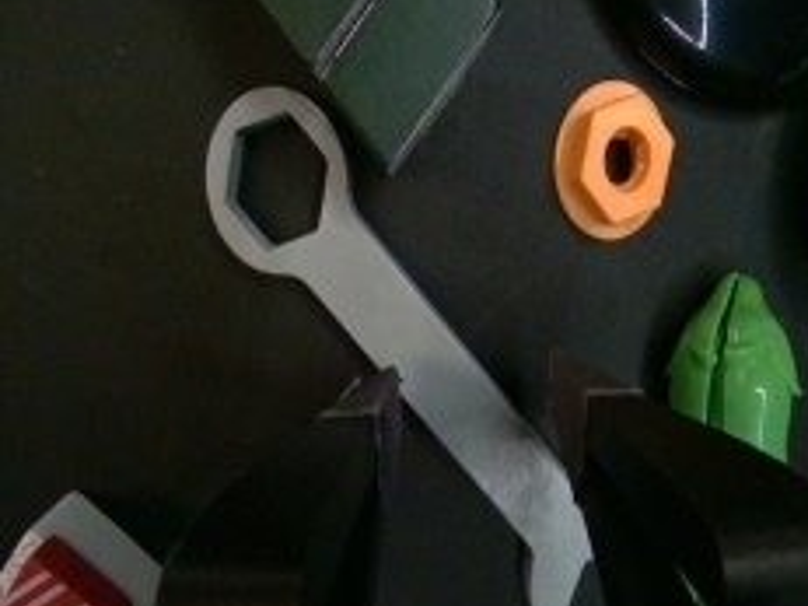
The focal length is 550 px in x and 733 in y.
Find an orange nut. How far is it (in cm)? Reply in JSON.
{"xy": [613, 148], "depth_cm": 16.7}
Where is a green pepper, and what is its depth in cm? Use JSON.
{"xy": [732, 369], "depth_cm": 15.5}
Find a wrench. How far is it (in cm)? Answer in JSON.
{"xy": [344, 260], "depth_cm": 15.8}
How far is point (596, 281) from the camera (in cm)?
17.2
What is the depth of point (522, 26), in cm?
16.3
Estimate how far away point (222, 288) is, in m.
0.160
